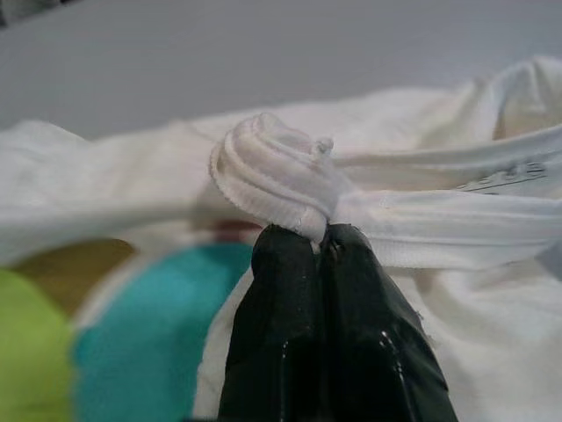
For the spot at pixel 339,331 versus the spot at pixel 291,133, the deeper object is the spot at pixel 291,133.
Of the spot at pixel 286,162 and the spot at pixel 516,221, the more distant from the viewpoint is the spot at pixel 516,221.
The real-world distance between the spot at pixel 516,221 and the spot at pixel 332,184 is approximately 0.07 m.
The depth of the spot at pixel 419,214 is 0.11 m.
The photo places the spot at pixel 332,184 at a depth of 0.09 m.
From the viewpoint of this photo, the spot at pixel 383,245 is 0.11 m away.
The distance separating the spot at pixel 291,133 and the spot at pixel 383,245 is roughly 0.04 m.
